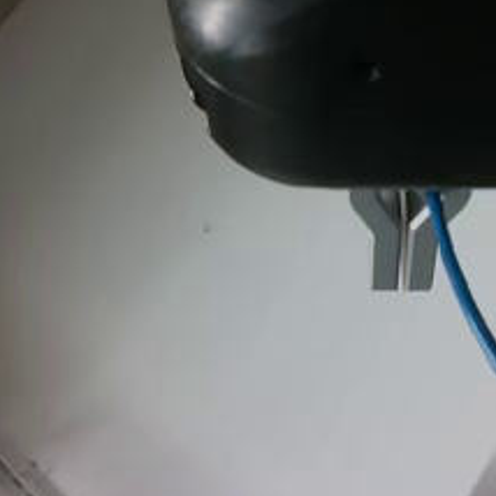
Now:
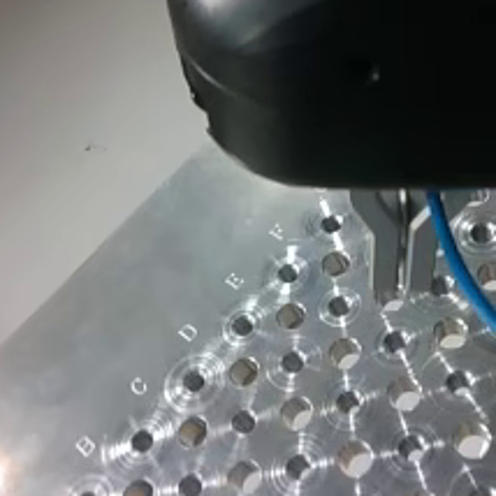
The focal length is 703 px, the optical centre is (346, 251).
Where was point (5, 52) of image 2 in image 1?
[111, 134]
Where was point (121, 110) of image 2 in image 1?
[230, 183]
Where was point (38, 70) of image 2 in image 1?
[145, 150]
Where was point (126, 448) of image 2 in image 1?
out of view
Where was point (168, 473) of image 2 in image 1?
out of view
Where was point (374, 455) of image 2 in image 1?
out of view
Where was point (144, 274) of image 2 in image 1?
out of view
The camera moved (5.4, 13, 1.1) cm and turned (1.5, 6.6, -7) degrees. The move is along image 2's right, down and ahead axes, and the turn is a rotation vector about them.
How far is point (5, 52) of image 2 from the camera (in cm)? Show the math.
In image 1: (111, 134)
Lens distortion: small
Corrected for the turn = (111, 134) rotated by (-1.5, -6.6, 7) degrees = (34, 114)
Shift in y = 114 - 52 = 62 px
Pixels from centre = 114 - 251 = -137 px
Depth = (focal length · move down - pixels from centre · move ahead) / shift = (703 · 13 - (-137) · 1.1) / 62 = (9139 - (-150.7)) / 62 = 9289.7 / 62 = 149.8 cm
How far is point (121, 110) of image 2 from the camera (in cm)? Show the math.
In image 1: (230, 183)
Lens distortion: small
Corrected for the turn = (230, 183) rotated by (-1.5, -6.6, 7) degrees = (154, 181)
Shift in y = 181 - 110 = 71 px
Pixels from centre = 181 - 251 = -70 px
Depth = (focal length · move down - pixels from centre · move ahead) / shift = (703 · 13 - (-70) · 1.1) / 71 = (9139 - (-77)) / 71 = 9216 / 71 = 129.8 cm
